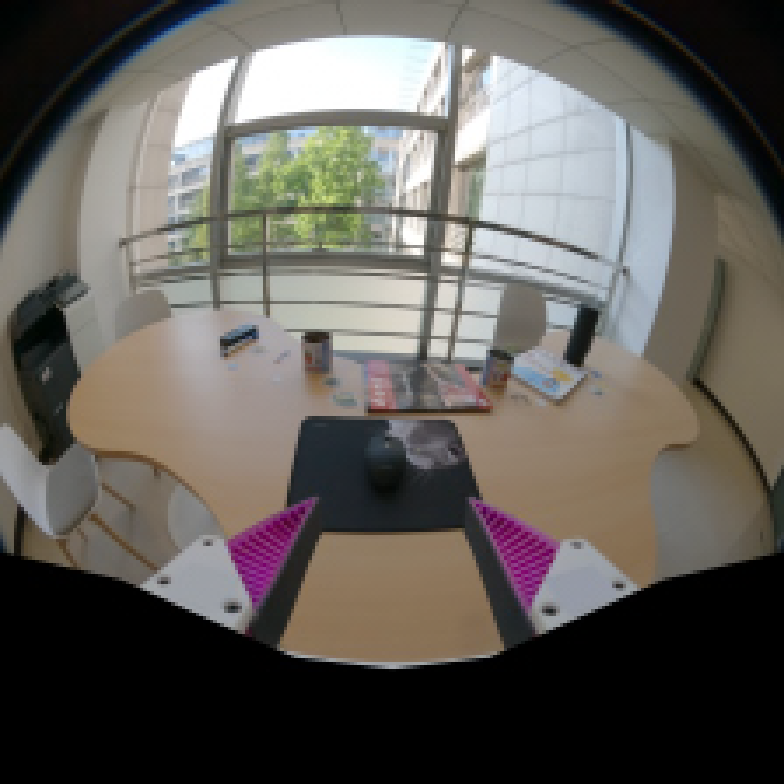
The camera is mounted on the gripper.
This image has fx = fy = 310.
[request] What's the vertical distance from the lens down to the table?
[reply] 0.378 m
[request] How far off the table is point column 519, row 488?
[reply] 0.000 m
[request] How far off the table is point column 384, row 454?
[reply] 0.049 m
